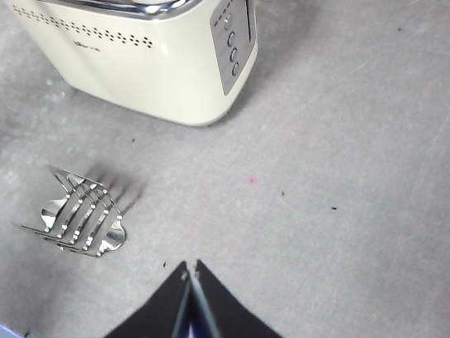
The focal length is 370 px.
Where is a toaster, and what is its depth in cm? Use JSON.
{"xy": [171, 60], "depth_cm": 33.6}
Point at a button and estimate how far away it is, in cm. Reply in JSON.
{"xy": [231, 37], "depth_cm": 35.7}
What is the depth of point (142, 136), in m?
0.467
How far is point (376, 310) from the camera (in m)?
0.342
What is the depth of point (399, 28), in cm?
45.0
